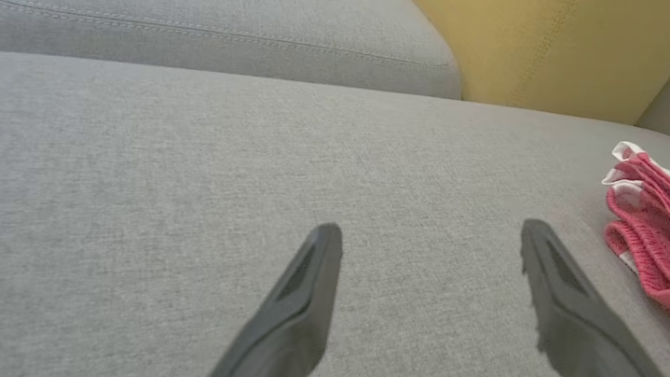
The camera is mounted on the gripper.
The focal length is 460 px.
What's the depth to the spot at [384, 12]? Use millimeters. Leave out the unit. 611
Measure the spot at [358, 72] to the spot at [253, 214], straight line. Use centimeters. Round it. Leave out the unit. 36
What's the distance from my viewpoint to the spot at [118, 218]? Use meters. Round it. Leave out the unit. 0.21
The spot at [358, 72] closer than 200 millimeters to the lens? nope
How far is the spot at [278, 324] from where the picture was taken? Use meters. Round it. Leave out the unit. 0.08
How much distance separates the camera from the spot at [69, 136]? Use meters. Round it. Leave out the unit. 0.25
